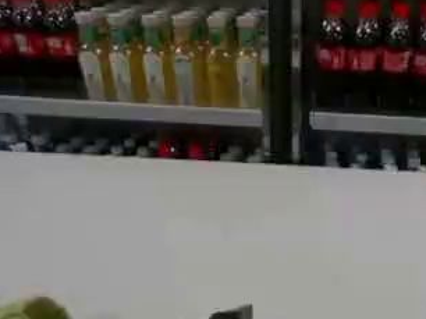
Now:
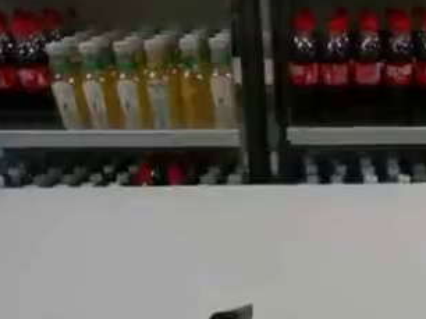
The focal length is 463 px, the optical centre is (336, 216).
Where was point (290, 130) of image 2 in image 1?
[313, 114]
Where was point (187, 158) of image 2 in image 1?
[208, 136]
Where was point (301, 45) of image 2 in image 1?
[329, 28]
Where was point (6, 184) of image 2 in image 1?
[27, 150]
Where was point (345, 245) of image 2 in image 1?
[369, 230]
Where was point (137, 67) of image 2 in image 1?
[164, 42]
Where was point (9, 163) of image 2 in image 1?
[32, 131]
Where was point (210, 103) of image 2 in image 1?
[235, 82]
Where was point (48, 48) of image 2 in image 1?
[77, 17]
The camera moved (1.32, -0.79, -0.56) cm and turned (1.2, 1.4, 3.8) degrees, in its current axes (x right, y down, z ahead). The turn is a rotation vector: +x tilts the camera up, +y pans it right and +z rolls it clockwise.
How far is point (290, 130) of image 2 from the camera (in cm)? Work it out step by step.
In image 1: (313, 114)
Lens distortion: small
Without the rotation = (313, 114) rotated by (-1.2, -1.4, -3.8) degrees = (295, 126)
Disparity in x = 295 − 290 = 5 px, too small to triangulate
Depth ≈ 104.0 cm
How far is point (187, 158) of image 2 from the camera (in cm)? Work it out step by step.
In image 1: (208, 136)
Lens distortion: small
Without the rotation = (208, 136) rotated by (-1.2, -1.4, -3.8) degrees = (191, 154)
Disparity in x = 191 − 187 = 4 px, too small to triangulate
Depth ≈ 124.2 cm
